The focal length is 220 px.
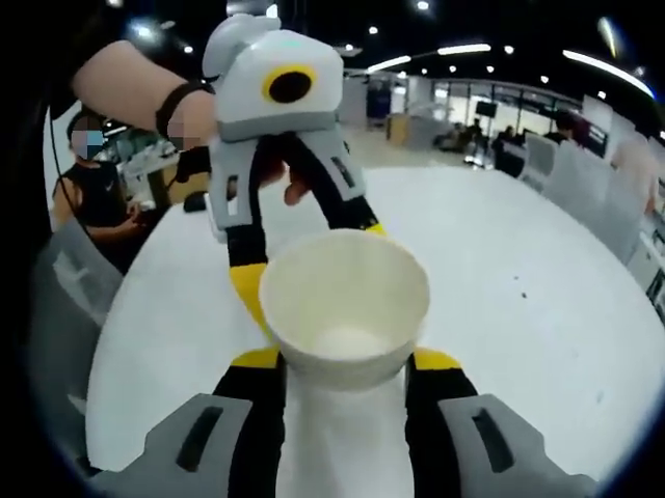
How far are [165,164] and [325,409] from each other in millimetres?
2146

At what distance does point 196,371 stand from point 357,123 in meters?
5.887

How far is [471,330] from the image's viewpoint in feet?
0.617

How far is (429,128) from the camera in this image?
13.552ft

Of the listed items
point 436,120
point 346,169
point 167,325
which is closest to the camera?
point 346,169

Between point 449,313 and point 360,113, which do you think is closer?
point 449,313

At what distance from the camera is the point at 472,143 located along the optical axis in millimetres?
3993

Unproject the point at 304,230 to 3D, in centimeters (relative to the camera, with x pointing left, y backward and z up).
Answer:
(6.0, -33.6, 3.4)

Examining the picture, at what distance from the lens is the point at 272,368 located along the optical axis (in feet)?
0.275

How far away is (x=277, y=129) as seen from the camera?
0.385ft

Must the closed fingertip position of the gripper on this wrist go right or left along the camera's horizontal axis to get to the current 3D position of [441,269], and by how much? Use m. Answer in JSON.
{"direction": "right", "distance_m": 0.113}

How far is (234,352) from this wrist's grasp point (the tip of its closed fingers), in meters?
0.127

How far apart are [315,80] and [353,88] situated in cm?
596.2

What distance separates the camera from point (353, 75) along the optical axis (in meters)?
4.318

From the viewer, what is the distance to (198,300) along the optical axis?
0.219 m

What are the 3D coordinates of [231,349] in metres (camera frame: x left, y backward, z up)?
(0.106, -0.174, -0.091)

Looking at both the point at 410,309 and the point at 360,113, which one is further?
the point at 360,113

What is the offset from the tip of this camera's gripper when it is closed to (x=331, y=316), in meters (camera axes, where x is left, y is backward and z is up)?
(0.018, 0.004, 0.018)

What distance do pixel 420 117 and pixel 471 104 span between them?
1.337m

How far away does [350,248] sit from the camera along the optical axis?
115 millimetres

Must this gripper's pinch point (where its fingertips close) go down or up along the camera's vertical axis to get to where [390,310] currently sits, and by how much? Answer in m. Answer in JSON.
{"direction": "up", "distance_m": 0.024}

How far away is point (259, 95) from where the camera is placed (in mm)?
86

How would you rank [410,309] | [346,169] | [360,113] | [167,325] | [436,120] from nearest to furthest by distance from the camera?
1. [410,309]
2. [346,169]
3. [167,325]
4. [436,120]
5. [360,113]

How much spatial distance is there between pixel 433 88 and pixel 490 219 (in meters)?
5.599

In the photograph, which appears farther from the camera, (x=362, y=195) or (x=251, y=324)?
(x=251, y=324)

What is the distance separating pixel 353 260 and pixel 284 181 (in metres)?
0.480

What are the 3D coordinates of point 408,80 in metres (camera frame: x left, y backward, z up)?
(-1.589, -3.999, 4.219)
